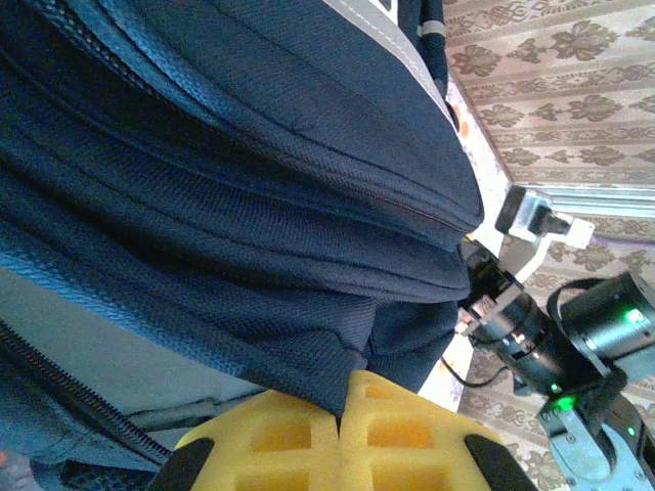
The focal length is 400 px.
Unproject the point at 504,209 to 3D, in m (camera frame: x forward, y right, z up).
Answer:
(0.339, 0.148, 0.032)

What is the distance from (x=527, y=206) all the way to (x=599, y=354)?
126 mm

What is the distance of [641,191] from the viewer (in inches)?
30.08

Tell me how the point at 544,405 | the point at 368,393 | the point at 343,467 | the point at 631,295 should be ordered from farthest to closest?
the point at 544,405
the point at 631,295
the point at 368,393
the point at 343,467

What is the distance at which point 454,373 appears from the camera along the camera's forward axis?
73.0 cm

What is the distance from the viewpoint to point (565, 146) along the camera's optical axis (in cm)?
71.2

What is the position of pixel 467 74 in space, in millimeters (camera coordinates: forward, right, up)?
(618, 212, 268)

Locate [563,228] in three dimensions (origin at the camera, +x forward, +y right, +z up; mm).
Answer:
(299, 175, 13)

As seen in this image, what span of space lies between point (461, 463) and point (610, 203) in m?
0.931

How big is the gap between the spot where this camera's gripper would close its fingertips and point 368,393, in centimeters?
1.6

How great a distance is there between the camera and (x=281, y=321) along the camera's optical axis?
0.083m

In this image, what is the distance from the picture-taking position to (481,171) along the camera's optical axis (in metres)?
0.712

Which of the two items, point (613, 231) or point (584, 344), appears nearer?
point (584, 344)

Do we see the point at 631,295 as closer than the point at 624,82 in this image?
Yes

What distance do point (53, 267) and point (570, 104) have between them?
721mm

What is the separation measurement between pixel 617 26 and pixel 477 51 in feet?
0.542

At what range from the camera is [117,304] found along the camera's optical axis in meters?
0.066

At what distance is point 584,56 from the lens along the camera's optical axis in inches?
20.36

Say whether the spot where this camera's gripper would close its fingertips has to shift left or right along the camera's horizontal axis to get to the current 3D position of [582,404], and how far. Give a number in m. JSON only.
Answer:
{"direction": "right", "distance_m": 0.192}

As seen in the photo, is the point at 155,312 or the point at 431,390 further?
the point at 431,390

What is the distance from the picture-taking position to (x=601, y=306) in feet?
0.973

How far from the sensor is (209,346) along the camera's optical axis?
0.070 metres

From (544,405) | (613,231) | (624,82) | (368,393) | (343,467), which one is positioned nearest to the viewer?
(343,467)

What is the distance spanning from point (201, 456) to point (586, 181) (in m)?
0.931

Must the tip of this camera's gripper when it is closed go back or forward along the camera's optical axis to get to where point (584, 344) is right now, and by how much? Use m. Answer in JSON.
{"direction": "forward", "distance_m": 0.211}

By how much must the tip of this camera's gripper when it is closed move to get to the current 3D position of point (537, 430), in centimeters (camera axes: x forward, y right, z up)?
(65.7, 39.1, -31.6)
